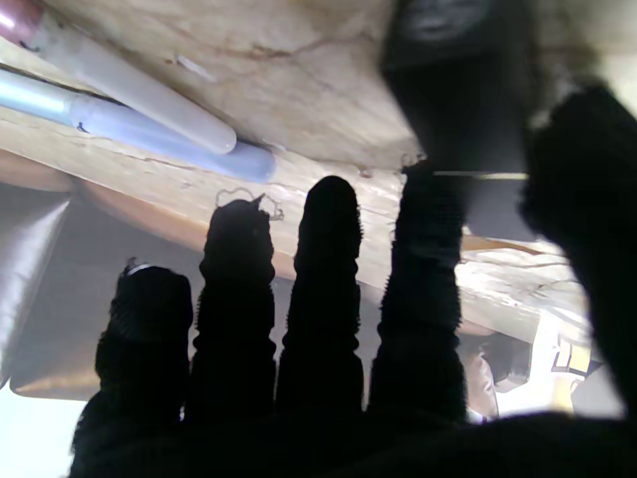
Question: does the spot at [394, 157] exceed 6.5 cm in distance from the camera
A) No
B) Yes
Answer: B

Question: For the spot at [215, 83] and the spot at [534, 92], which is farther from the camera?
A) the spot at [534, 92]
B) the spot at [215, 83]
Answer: B

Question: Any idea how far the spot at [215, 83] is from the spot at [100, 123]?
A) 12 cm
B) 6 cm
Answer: B

